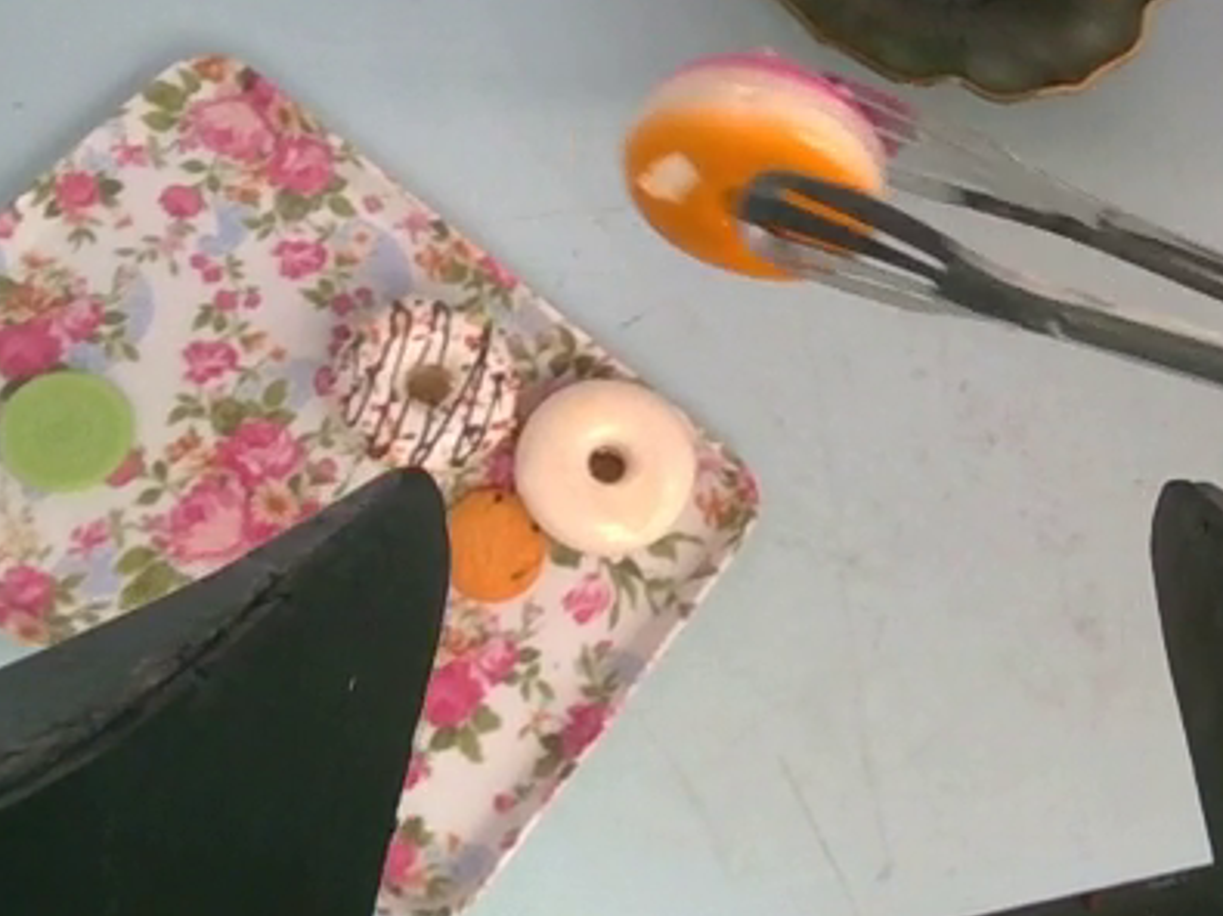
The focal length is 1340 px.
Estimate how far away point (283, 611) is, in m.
0.105
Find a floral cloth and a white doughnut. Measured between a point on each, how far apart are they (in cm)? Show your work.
Floral cloth: pixel (184, 270), depth: about 51.5 cm
White doughnut: pixel (602, 444), depth: about 51.7 cm
Offset in the image plane: about 17.6 cm
Depth offset = 51.7 - 51.5 = 0.2 cm
Distance = sqrt(offset in the image plane^2 + depth offset^2) = sqrt(17.6^2 + 0.2^2) = 17.6 cm
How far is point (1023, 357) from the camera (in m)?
0.612
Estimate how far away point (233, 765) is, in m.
0.096
